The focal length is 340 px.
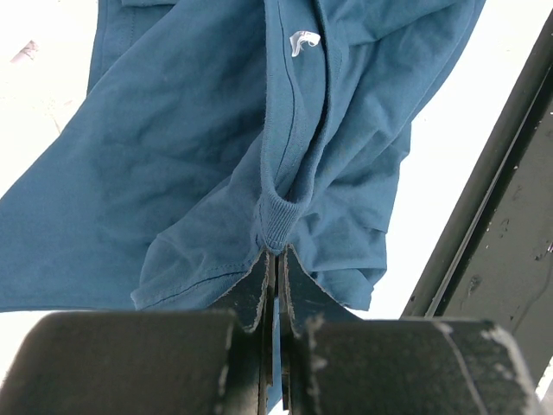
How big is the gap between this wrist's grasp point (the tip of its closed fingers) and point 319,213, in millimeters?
116

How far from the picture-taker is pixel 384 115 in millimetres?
229

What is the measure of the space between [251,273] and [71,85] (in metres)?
0.24

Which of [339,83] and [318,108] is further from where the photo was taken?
[339,83]

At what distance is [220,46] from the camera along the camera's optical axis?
0.820 ft

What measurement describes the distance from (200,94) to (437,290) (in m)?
0.26

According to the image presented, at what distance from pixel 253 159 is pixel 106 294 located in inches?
6.37

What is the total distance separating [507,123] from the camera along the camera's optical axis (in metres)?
0.30

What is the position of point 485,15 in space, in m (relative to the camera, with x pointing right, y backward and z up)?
(0.174, -0.287, 0.165)

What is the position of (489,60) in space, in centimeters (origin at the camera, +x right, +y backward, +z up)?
(18.0, -29.0, 12.9)

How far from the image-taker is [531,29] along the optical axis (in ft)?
0.96

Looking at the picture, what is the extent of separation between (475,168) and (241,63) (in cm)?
21.9

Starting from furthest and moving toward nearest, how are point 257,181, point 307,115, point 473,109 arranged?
point 473,109
point 257,181
point 307,115

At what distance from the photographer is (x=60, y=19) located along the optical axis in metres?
0.25

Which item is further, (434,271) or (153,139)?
(434,271)

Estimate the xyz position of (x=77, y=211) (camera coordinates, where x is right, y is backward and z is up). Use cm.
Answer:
(-14.5, -23.9, -0.2)

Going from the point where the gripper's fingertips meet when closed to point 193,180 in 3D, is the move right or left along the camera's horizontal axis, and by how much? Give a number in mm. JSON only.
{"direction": "left", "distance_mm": 66}

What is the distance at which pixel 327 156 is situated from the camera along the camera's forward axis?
228 millimetres

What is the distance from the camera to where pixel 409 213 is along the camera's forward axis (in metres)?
0.29

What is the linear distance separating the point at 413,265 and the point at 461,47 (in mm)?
178

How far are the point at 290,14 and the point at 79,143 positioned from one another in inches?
6.51

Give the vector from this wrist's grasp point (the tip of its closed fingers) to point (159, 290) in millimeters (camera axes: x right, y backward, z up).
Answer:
(-73, -56, -31)

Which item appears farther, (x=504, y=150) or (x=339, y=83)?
(x=504, y=150)

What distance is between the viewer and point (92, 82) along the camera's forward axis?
254 millimetres

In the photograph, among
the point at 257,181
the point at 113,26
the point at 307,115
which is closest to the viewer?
the point at 307,115

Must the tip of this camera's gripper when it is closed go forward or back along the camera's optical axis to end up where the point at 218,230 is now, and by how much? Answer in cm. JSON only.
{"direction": "forward", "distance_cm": 6.2}

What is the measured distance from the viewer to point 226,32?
24.8 centimetres
